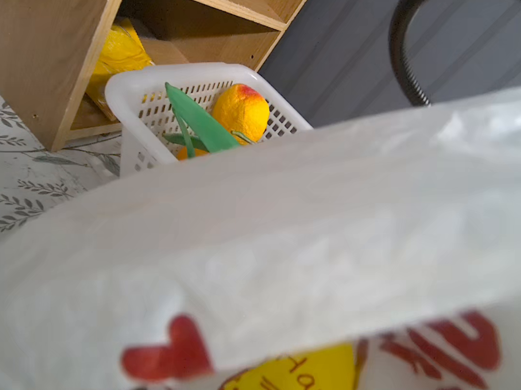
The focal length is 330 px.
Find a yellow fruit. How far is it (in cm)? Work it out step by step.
Position in the image: (239, 109)
Opposite edges: (218, 98), (267, 123)
Apparent size = √((267 - 218)² + (123 - 98)²) = 55 px
Actual size ≈ 6.3 cm
Distance from the camera = focal length × actual size / apparent size = 330 × 6.3 / 55 = 37.8 cm
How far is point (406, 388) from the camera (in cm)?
8.3
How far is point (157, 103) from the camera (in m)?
0.297
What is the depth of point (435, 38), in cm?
45.9
